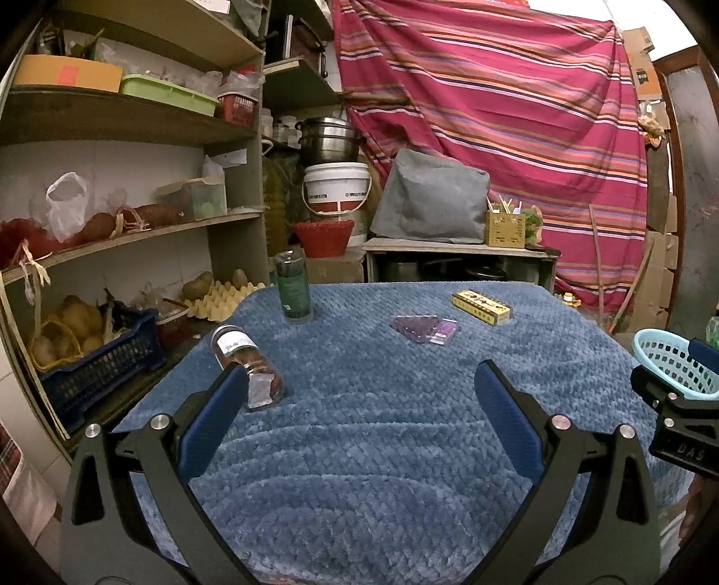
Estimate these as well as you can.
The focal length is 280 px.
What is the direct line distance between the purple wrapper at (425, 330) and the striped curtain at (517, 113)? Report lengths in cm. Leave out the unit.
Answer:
128.9
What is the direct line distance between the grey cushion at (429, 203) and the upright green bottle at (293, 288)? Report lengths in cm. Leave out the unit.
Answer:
73.8
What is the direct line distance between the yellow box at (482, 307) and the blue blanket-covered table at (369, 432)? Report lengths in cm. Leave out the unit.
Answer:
33.9
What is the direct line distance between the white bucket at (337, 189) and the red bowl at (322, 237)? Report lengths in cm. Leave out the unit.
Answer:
27.0
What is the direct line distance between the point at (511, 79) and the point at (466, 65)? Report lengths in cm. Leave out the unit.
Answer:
23.6
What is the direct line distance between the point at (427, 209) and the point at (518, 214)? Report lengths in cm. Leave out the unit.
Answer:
36.5
